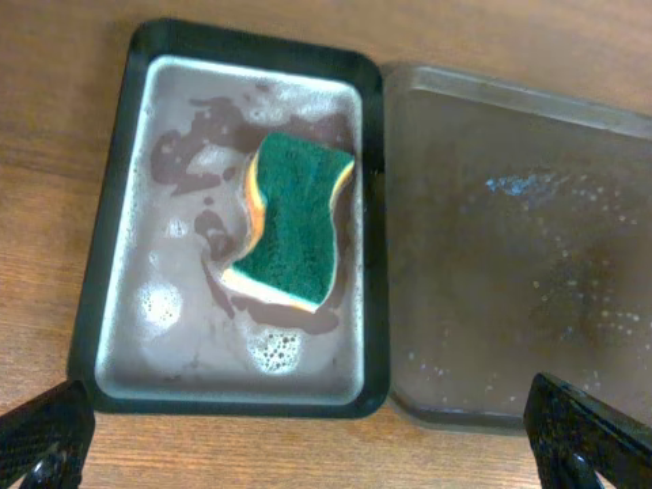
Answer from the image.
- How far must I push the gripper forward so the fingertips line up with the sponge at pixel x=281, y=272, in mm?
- Along the gripper's pointing direction, the sponge at pixel x=281, y=272 lies ahead of the fingertips by 178 millimetres.
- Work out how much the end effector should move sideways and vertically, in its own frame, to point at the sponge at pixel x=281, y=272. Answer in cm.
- The sideways and vertical offset from the gripper's axis to the sponge at pixel x=281, y=272 is 2.0 centimetres left and 6.9 centimetres down.
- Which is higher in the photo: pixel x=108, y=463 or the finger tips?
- In the photo, the finger tips appear higher than pixel x=108, y=463.
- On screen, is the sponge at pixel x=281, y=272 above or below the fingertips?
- The sponge at pixel x=281, y=272 appears above the fingertips in the photo.
